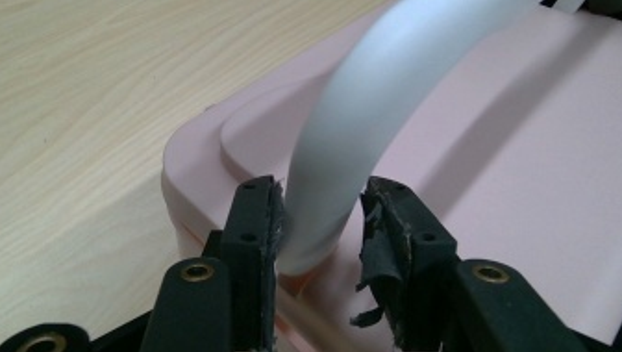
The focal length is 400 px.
| measured distance the spot at pixel (382,145) to the handle @ (376,88) (mm) | 13 |
| nearer to lens (the handle @ (376,88) / the spot at pixel (23,302)) | handle @ (376,88) |
| the spot at pixel (2,97) depth value (mm) | 297 |
